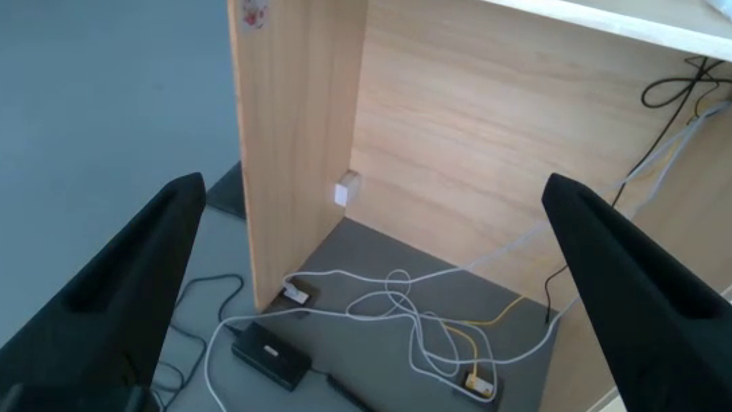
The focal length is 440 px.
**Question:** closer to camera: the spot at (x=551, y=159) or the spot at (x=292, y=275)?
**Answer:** The spot at (x=551, y=159), by the look of it.

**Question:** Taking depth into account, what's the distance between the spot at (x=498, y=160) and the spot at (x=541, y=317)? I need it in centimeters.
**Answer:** Around 42.5 cm, point to point.

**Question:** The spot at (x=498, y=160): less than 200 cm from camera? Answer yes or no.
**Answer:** yes

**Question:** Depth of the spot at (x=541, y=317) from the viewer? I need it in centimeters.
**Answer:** Estimated at 113.1 cm.

